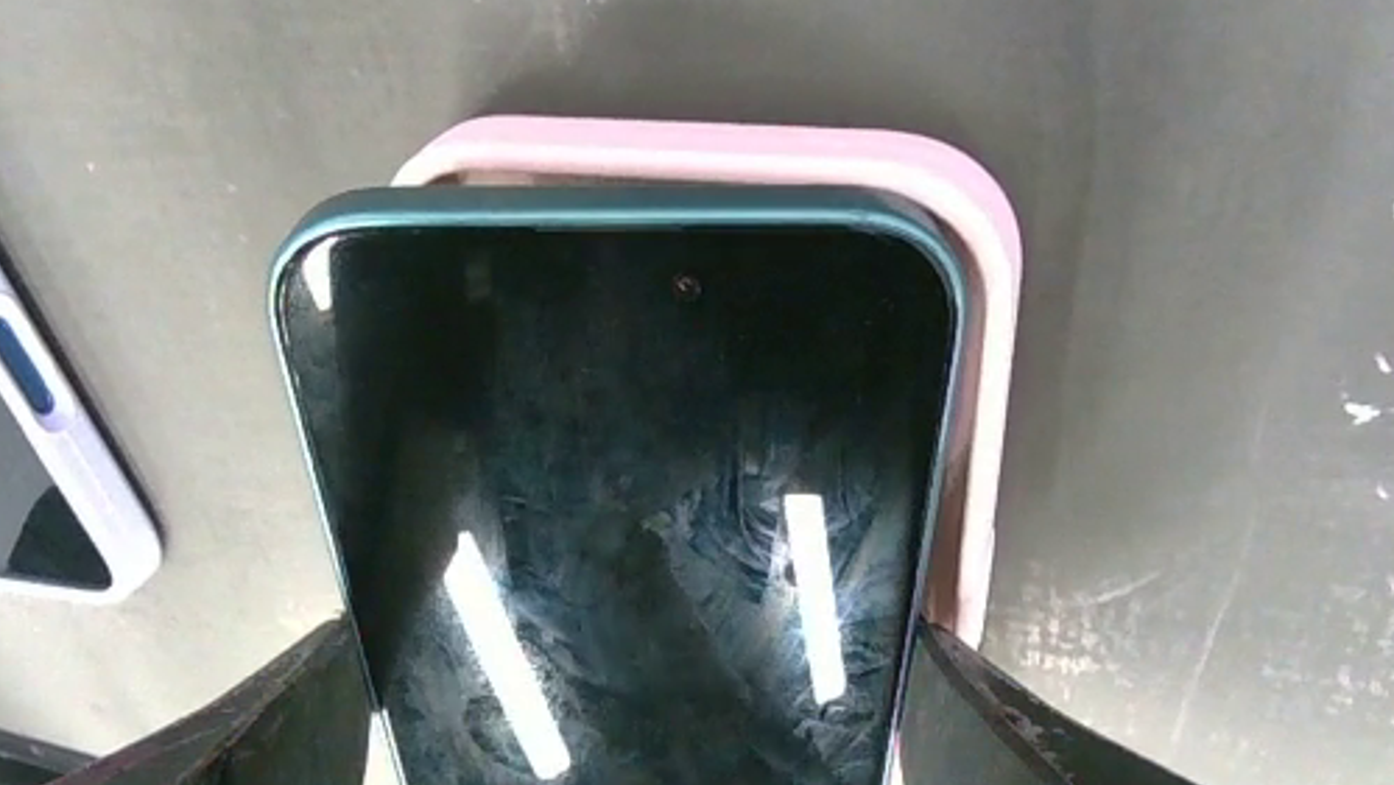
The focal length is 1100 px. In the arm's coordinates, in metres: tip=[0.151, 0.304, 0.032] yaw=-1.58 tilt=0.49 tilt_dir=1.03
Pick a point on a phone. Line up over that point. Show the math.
Phone: at (624, 428)
Spot straight below the gripper: (642, 643)
Error right in the picture ≈ 0.001 m
Error up in the picture ≈ 0.039 m
Picture right, in the arm's axes = (cos(yaw), sin(yaw)) = (cos(-1.58), sin(-1.58)) = (-0.009, -1.000)
Picture up, in the arm's axes = (-sin(yaw), cos(yaw)) = (1.000, -0.009)
Move = error right × picture right + error up × picture up = 0.001 × (-0.009, -1.000) + 0.039 × (1.000, -0.009) = (0.039, -0.001) m
Goal = tip + move = (0.151, 0.304) + (0.039, -0.001) = (0.190, 0.303) m
Length of the move = √(0.039² + (-0.001)²) = 0.039 m
Lined up already (within 0.02 m)? 0.039 ≥ 0.02, so no
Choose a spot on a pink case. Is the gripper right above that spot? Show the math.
Pink case: at (909, 166)
Spot straight below the gripper: (642, 643)
Error right in the picture ≈ 0.024 m
Error up in the picture ≈ 0.066 m
Picture right, in the arm's axes = (cos(yaw), sin(yaw)) = (cos(-1.58), sin(-1.58)) = (-0.009, -1.000)
Picture up, in the arm's axes = (-sin(yaw), cos(yaw)) = (1.000, -0.009)
Move = error right × picture right + error up × picture up = 0.024 × (-0.009, -1.000) + 0.066 × (1.000, -0.009) = (0.066, -0.025) m
Goal = tip + move = (0.151, 0.304) + (0.066, -0.025) = (0.217, 0.279) m
Length of the move = √(0.066² + (-0.025)²) = 0.071 m
Lined up (within 0.02 m)? 0.071 ≥ 0.02, so no
